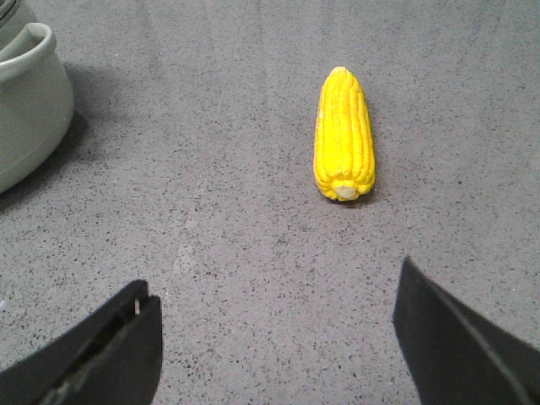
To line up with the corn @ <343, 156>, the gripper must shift right.
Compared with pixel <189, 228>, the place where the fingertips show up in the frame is lower.
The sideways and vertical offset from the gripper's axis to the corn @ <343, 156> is 6 cm right and 2 cm down.
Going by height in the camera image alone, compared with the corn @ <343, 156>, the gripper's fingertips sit lower.
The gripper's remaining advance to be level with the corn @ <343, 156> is 23 cm.
